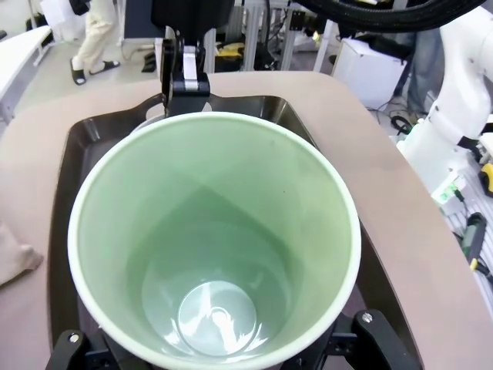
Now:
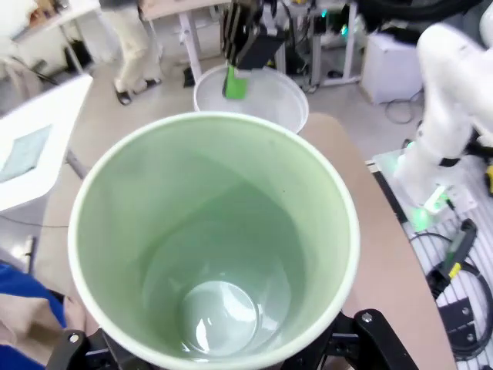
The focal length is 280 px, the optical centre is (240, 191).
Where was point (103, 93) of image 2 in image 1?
[58, 72]
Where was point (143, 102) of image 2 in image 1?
[99, 83]
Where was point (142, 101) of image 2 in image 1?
[98, 82]
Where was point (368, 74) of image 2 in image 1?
[341, 76]
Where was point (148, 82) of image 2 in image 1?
[106, 63]
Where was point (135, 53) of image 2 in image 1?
[98, 28]
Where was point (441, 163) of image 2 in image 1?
[459, 143]
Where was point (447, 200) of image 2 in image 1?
[455, 190]
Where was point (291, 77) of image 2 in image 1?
[259, 71]
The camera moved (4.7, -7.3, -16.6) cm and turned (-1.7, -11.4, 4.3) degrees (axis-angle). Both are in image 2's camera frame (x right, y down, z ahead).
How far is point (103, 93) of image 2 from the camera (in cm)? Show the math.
Same point in image 1: (58, 72)
Lens distortion: too large to triangulate
Depth ~ 245.4 cm
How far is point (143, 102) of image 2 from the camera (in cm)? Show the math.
Same point in image 1: (99, 83)
Lens distortion: too large to triangulate
Depth ~ 222.9 cm
